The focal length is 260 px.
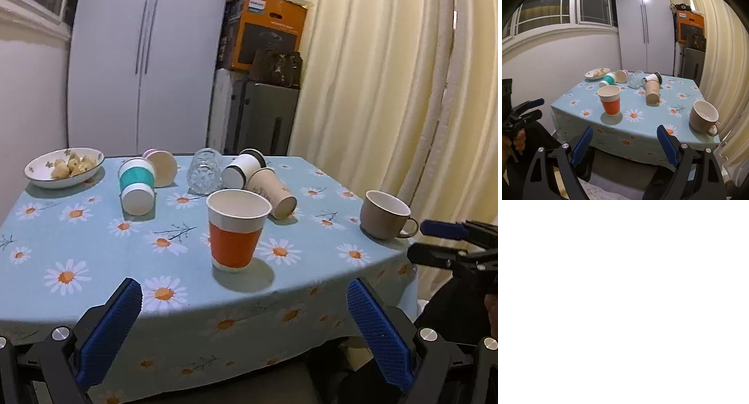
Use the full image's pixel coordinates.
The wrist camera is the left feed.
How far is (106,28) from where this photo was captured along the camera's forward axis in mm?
1173

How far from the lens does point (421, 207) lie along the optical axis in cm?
89.1

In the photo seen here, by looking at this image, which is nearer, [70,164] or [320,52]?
[70,164]

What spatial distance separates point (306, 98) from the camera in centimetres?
138.7

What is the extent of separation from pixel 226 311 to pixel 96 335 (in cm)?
23.9

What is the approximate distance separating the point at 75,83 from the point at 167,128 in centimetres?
75.1

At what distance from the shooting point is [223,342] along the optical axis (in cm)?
32.2

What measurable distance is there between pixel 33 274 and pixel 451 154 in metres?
1.169

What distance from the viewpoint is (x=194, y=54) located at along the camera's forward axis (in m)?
1.504

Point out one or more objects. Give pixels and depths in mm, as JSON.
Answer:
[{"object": "orange-sleeved paper cup", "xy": [237, 234], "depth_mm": 295}, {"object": "kraft paper cup", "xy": [272, 191], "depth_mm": 461}]

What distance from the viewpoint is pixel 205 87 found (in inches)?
65.34

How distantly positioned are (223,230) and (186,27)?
166.4 centimetres

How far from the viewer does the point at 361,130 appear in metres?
1.171

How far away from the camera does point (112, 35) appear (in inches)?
47.67

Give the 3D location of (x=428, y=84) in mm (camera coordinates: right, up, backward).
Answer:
(710, 471, -760)

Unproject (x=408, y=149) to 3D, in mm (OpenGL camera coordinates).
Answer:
(658, 224, -903)

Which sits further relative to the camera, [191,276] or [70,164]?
[70,164]

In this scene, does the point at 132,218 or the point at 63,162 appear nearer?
the point at 132,218
